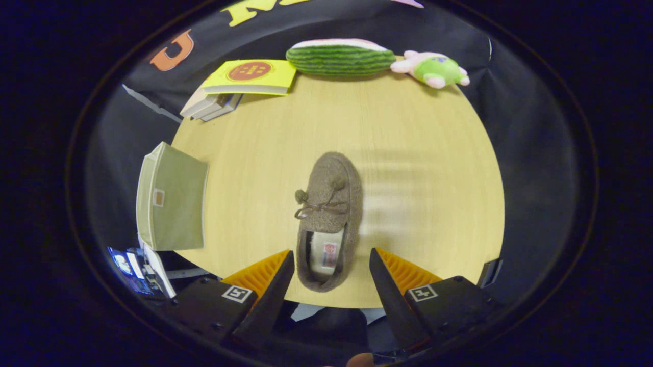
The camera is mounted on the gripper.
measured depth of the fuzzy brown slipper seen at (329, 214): 21.1 centimeters.
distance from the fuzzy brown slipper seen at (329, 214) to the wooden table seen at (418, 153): 21.2 centimeters.
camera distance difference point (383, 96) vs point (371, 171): 4.5 centimeters.
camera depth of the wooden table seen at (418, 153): 27.8 centimeters.
